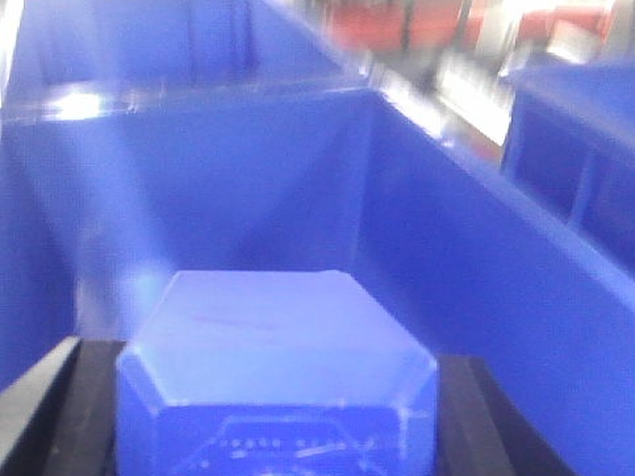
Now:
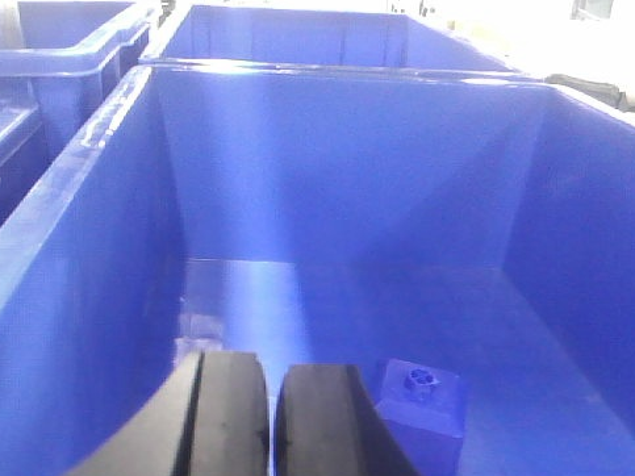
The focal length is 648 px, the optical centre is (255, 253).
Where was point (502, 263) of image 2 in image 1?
[356, 238]
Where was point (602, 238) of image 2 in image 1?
[425, 229]
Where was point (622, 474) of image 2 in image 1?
hidden
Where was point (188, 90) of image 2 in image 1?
[44, 138]
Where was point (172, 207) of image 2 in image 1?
[52, 246]
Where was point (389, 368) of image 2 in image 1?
hidden
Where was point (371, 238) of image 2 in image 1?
[241, 238]
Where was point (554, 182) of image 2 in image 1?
[385, 173]
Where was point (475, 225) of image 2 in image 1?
[328, 211]
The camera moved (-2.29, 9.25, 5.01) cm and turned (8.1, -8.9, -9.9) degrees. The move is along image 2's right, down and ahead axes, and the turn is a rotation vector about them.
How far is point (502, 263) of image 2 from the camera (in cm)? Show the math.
In image 1: (356, 238)
Lens distortion: small
Without the rotation = (356, 238) rotated by (-8.1, 8.9, 9.9) degrees = (457, 358)
Shift in y = 358 - 263 = 95 px
Pixels from centre = 358 - 253 = 105 px
Depth = (focal length * move down - pixels from centre * move ahead) / shift = (648 * 9.25 - 105 * 5.01) / 95 = (5994 - 526.05) / 95 = 5467.95 / 95 = 57.6 cm
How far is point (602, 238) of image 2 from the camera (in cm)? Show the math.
In image 1: (425, 229)
Lens distortion: small
Without the rotation = (425, 229) rotated by (-8.1, 8.9, 9.9) degrees = (533, 363)
Shift in y = 363 - 238 = 125 px
Pixels from centre = 363 - 253 = 110 px
Depth = (focal length * move down - pixels from centre * move ahead) / shift = (648 * 9.25 - 110 * 5.01) / 125 = (5994 - 551.1) / 125 = 5442.9 / 125 = 43.5 cm
